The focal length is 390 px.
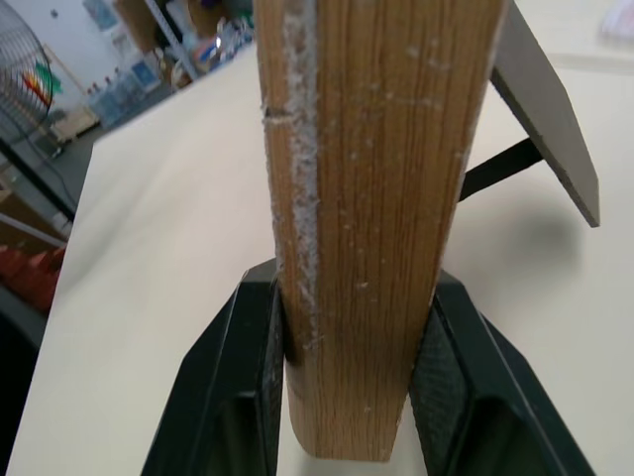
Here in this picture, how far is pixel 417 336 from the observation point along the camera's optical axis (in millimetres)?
71

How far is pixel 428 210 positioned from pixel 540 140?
0.048 meters

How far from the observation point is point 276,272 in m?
0.071

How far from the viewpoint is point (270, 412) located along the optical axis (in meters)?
0.064

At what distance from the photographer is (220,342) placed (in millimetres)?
61

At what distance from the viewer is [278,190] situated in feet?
0.201

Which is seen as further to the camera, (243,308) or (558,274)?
(558,274)

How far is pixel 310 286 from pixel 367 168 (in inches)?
0.87

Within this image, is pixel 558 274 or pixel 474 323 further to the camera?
pixel 558 274

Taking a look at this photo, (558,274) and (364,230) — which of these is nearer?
(364,230)

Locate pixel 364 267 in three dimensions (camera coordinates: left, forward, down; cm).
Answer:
(-0.8, 6.3, 0.5)

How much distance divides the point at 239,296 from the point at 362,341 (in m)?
0.024

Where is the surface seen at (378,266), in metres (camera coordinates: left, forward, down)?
(-0.011, 0.063, 0.005)

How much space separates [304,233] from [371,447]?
0.071 metres

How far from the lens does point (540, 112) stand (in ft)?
0.310

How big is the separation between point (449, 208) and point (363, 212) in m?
0.014

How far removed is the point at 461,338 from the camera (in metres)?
0.061

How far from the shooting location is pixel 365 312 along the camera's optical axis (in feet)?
0.224

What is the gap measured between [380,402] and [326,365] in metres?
0.019

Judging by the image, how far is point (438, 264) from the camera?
0.064 m

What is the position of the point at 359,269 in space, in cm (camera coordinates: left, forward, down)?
(-0.8, 6.4, 0.5)
